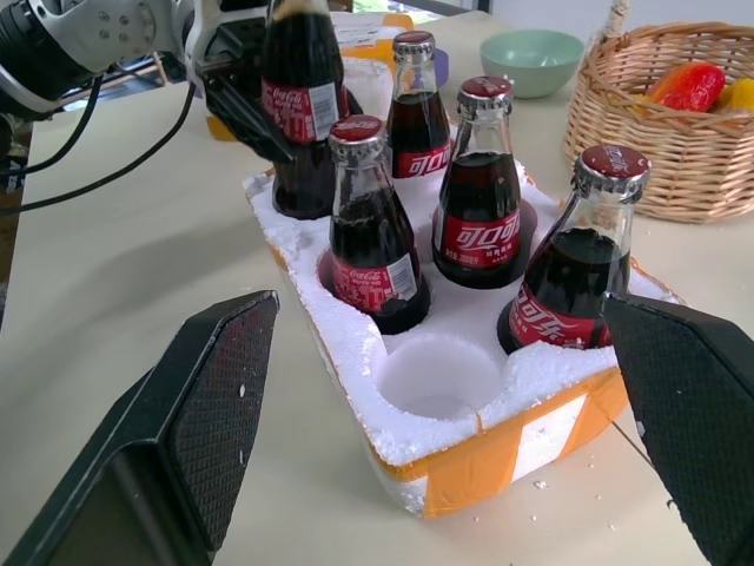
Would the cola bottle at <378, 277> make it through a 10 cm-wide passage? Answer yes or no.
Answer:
Yes.
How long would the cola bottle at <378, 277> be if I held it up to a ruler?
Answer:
Approx. 12.1 cm.
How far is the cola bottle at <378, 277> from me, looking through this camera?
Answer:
Approx. 25.7 cm.
